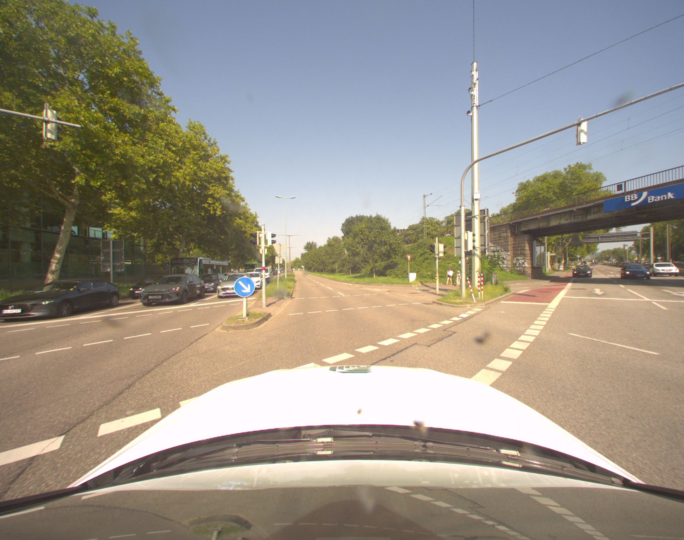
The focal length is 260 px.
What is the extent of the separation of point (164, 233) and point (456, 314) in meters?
32.3

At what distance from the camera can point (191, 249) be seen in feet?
127

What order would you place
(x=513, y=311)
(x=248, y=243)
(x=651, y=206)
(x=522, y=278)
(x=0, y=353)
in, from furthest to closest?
(x=248, y=243) → (x=522, y=278) → (x=651, y=206) → (x=513, y=311) → (x=0, y=353)

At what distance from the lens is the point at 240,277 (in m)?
7.88

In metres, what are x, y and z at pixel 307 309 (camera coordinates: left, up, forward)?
(1.59, -1.63, 10.23)

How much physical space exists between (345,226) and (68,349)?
6207 centimetres

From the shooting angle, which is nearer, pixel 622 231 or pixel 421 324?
pixel 421 324

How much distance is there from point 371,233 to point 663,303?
88.0 ft

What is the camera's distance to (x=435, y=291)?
1817cm

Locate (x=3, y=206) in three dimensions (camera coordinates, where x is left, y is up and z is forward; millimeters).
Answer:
(20086, 3564, 14967)

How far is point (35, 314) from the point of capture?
29.8ft

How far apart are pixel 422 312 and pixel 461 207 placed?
5714 mm

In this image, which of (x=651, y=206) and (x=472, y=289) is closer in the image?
(x=472, y=289)

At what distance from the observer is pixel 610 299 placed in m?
11.2

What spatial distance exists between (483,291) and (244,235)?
3968 cm

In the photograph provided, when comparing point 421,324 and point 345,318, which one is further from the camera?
point 345,318

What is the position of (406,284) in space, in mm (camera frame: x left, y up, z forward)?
(-5783, -1520, 24661)

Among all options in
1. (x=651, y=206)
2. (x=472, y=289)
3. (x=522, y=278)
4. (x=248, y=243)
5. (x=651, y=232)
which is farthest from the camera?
(x=651, y=232)

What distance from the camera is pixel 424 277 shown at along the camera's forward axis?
2826cm

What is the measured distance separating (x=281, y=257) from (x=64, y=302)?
30.3ft

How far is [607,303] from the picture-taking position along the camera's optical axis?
10.4m

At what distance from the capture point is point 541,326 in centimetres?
656

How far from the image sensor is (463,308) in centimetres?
989
